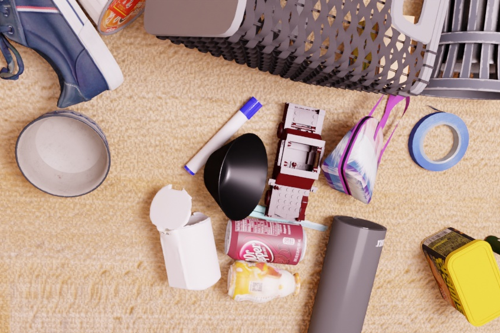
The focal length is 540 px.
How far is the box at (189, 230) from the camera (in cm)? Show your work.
Endpoints: (169, 184), (200, 290)
Physical size: about 15.7 cm
Size in pixels = sqrt((200 - 169)^2 + (290 - 184)^2) = 110 px
Distance from the camera = focal length * physical size / size in pixels = 540 * 15.7 / 110 = 77.1 cm
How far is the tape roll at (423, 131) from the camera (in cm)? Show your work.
Endpoints: (432, 106), (432, 171)
Physical size: about 10.0 cm
Size in pixels = 171 - 106 = 65 px
Distance from the camera = focal length * physical size / size in pixels = 540 * 10.0 / 65 = 83.1 cm
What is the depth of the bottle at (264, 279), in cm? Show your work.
Endpoints: (227, 279), (300, 285)
Physical size: about 11.0 cm
Size in pixels = sqrt((300 - 227)^2 + (285 - 279)^2) = 73 px
Distance from the camera = focal length * physical size / size in pixels = 540 * 11.0 / 73 = 81.4 cm
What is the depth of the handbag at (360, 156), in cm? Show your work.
Endpoints: (389, 95), (349, 195)
Physical size: about 15.6 cm
Size in pixels = sqrt((389 - 349)^2 + (195 - 95)^2) = 108 px
Distance from the camera = focal length * physical size / size in pixels = 540 * 15.6 / 108 = 78.0 cm
